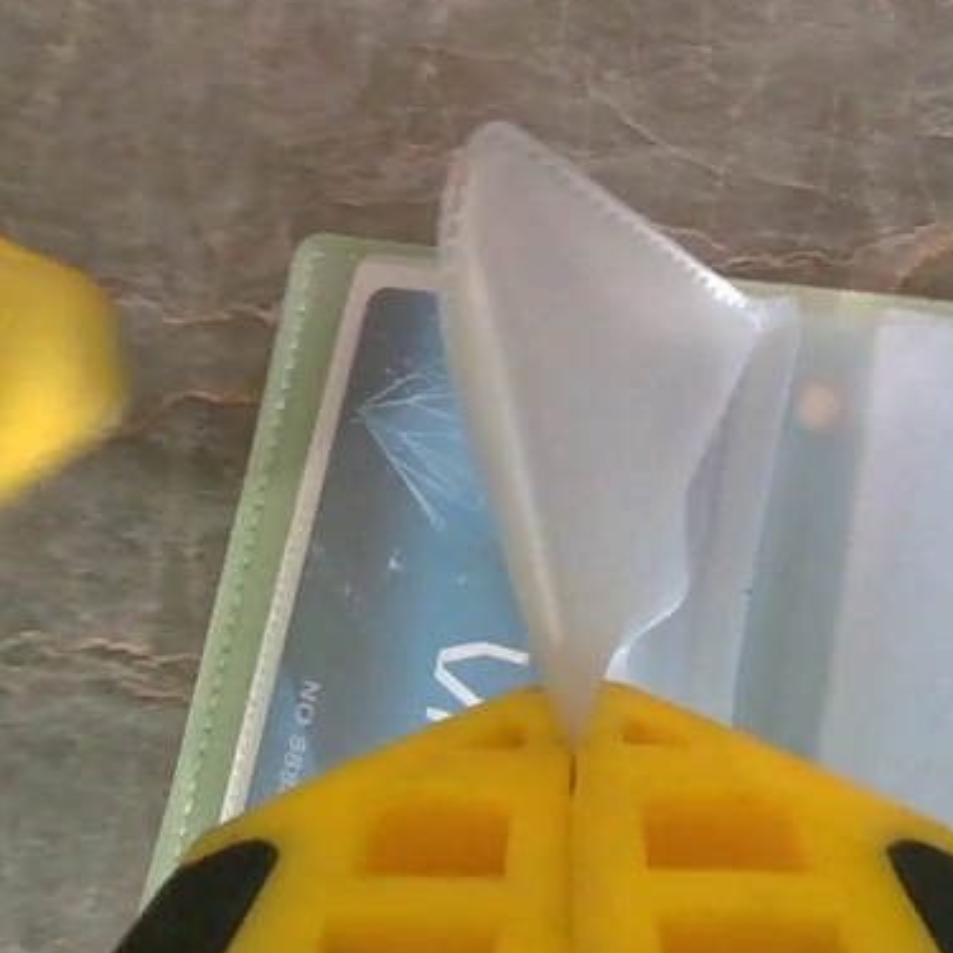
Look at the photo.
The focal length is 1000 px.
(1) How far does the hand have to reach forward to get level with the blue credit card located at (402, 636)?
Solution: 3.9 cm
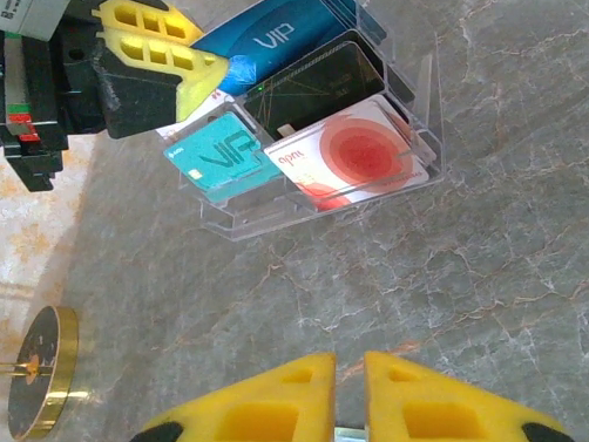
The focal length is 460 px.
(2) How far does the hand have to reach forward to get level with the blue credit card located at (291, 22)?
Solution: 18.0 cm
